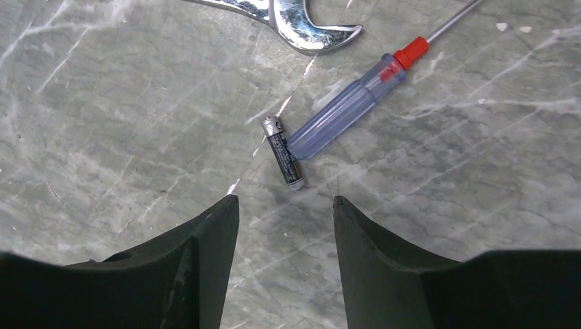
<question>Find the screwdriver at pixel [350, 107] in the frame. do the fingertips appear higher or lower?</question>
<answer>lower</answer>
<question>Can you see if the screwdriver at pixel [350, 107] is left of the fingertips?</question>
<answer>no</answer>
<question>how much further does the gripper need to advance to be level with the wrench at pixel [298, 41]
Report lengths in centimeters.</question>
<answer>about 6.2 centimeters</answer>
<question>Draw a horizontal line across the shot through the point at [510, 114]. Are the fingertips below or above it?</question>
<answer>below</answer>
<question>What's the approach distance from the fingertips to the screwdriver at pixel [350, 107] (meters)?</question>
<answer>about 0.036 meters</answer>
